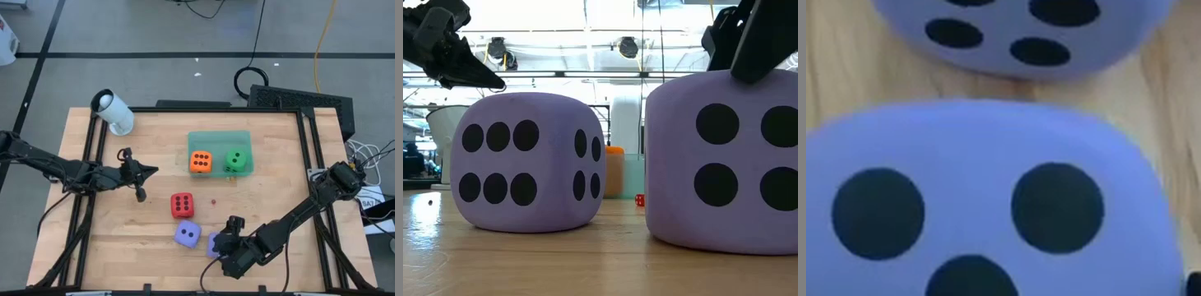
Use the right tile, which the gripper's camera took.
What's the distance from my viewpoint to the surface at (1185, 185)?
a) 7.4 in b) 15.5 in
a
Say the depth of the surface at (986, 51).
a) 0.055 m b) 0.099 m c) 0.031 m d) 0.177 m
d
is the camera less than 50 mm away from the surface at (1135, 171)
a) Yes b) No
b
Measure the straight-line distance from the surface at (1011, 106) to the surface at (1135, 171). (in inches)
1.0 in
